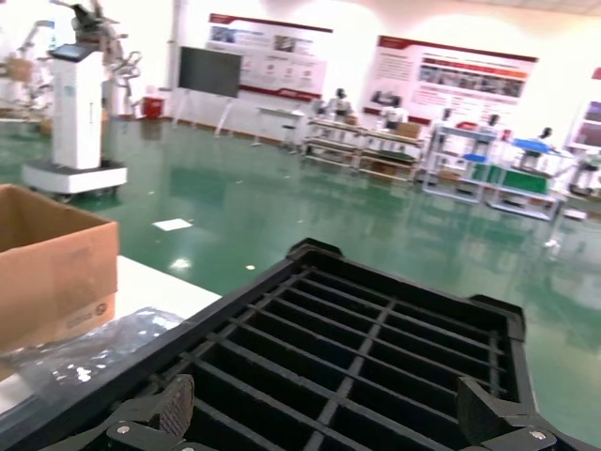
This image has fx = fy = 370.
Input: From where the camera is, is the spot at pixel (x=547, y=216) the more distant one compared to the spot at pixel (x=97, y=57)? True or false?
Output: true
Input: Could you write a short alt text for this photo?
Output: A black gridded crate in front of a gripper, in a bright workshop with a shiny green floor and posters on the wall.
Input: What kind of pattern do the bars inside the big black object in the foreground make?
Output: A grid of rectangles
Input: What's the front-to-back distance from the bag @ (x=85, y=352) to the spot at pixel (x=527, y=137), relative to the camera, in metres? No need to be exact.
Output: 4.9
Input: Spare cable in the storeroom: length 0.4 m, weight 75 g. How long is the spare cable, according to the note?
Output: 0.4 m
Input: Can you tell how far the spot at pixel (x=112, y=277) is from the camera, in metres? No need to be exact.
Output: 0.5
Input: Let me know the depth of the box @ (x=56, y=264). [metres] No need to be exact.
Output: 0.5
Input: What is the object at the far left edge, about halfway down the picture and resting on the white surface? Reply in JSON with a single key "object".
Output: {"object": "open cardboard box"}
